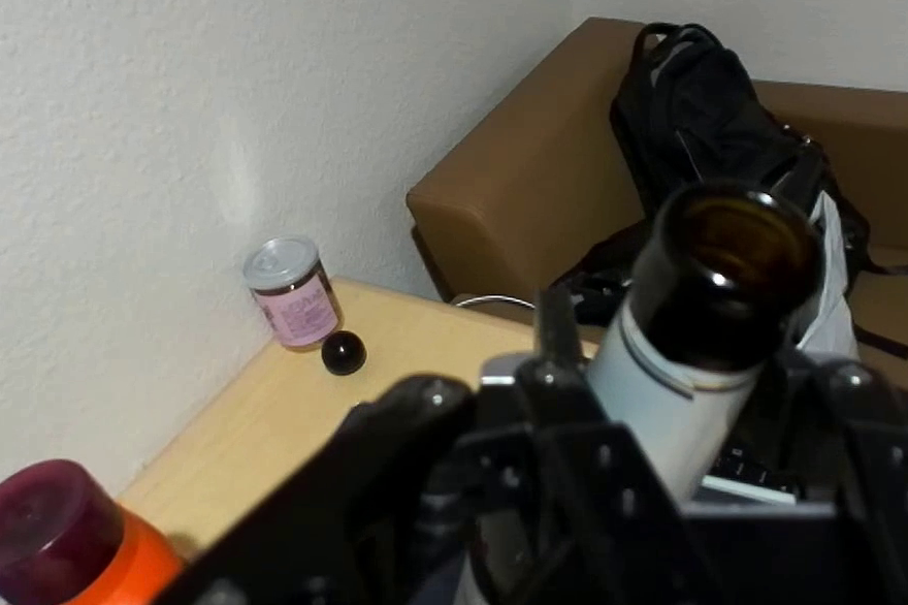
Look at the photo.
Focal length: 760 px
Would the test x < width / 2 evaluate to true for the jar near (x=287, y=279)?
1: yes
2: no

1: yes

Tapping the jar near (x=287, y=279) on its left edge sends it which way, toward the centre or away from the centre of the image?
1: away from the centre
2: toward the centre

2: toward the centre

